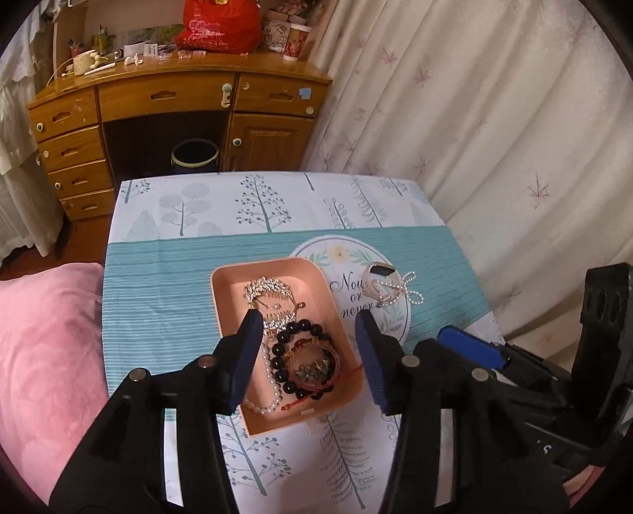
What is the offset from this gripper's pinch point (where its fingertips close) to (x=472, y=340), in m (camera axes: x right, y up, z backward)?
(0.120, -0.033, -0.010)

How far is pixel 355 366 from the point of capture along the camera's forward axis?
242mm

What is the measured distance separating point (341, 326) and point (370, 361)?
18.3 cm

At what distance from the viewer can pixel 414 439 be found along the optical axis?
0.04 metres

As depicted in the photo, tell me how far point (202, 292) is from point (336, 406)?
0.20m

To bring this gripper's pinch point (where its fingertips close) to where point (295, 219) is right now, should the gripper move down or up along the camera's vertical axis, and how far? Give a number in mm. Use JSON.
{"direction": "up", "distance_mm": 82}

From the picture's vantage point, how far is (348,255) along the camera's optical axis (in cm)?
38.0

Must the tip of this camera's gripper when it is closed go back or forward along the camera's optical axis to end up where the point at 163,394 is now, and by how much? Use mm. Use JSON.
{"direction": "back", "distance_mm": 65}

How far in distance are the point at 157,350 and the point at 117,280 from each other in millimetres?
108

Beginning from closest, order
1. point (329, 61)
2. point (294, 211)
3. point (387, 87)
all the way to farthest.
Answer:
point (294, 211) < point (387, 87) < point (329, 61)

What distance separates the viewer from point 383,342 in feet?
0.29

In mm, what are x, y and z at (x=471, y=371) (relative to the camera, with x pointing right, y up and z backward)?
(55, -42, -62)

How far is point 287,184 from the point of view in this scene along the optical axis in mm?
429

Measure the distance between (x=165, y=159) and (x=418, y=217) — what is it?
115.9 centimetres

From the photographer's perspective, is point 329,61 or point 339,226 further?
point 329,61

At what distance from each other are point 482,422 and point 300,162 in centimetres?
112.7

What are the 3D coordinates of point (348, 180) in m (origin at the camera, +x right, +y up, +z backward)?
(0.080, 0.143, -0.495)

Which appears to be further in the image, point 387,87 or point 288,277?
point 387,87

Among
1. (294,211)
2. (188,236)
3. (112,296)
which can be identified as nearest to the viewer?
(112,296)

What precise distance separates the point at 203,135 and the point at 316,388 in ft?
3.54

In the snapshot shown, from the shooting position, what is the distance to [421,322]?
34.8cm

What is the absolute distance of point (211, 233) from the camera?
32.4 cm

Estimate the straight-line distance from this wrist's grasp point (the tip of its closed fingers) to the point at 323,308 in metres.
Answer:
0.17

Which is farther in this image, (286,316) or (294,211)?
(294,211)

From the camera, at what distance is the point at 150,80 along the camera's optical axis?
1.677 ft

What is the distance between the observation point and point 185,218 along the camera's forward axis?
1.061 ft

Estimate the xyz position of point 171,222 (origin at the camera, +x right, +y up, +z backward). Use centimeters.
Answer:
(-20.1, 3.8, -31.2)
